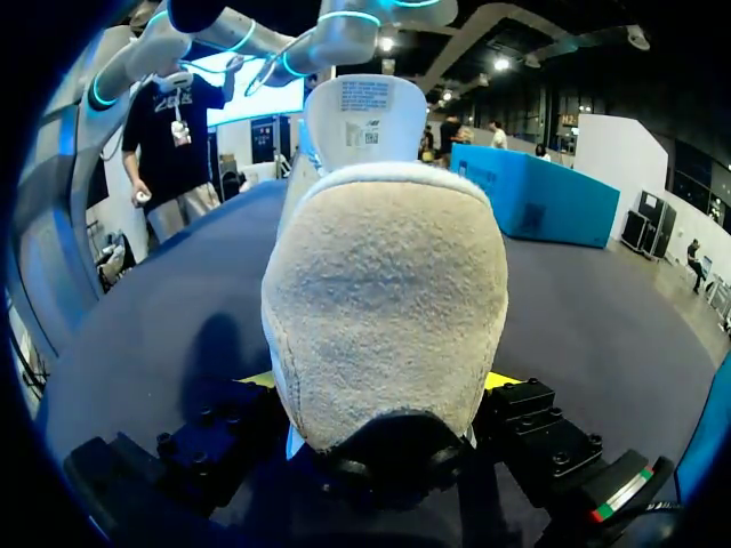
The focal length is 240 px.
[INFO] straight-line distance the point at 409,377 to the point at 514,127 (cm): 822.1
[INFO] straight-line distance the point at 314,130 to the point at 224,134 (cm): 485.6
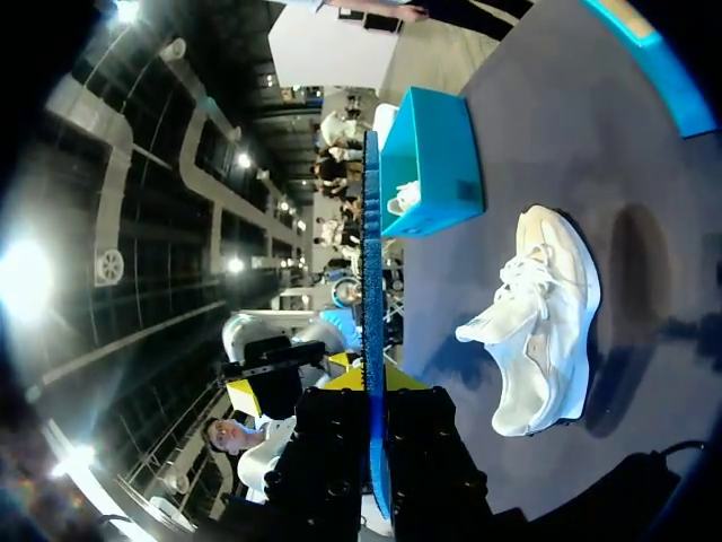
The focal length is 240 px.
[INFO] straight-line distance the point at 459,290 to the point at 300,105 (cm): 799.7
[INFO] straight-line distance the point at 482,143 to the point at 203,309 (cm): 694.2
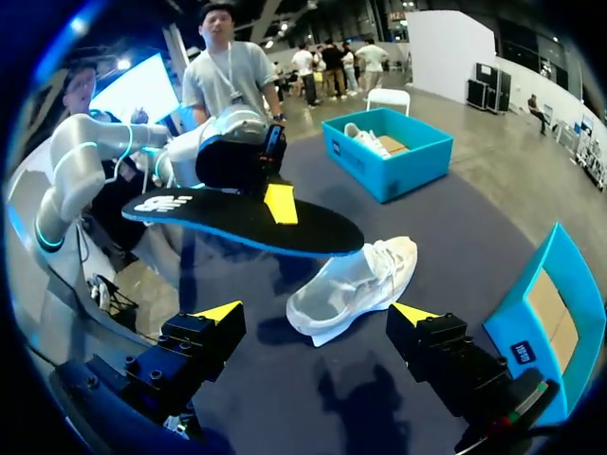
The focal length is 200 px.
[INFO] straight-line distance the point at 452,249 to the point at 279,205 (cm): 42.4
[INFO] straight-line distance the point at 184,286 to the point at 439,192 (cm): 81.5
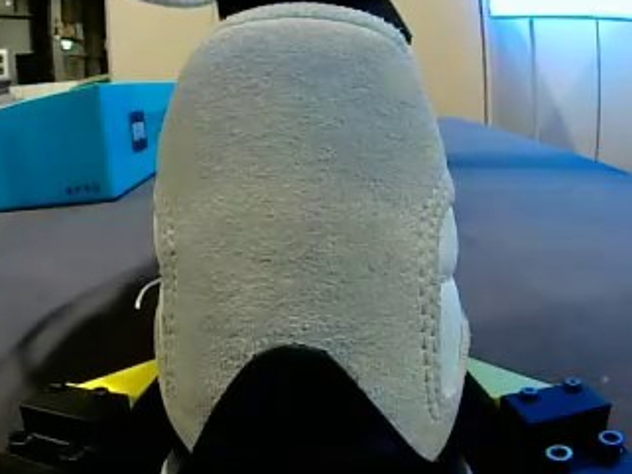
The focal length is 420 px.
[INFO] straight-line distance the point at 471,46 to the point at 631,122 (cm): 117.2
[INFO] straight-line distance the point at 170,388 to the point at 514,93 (cm): 239.5
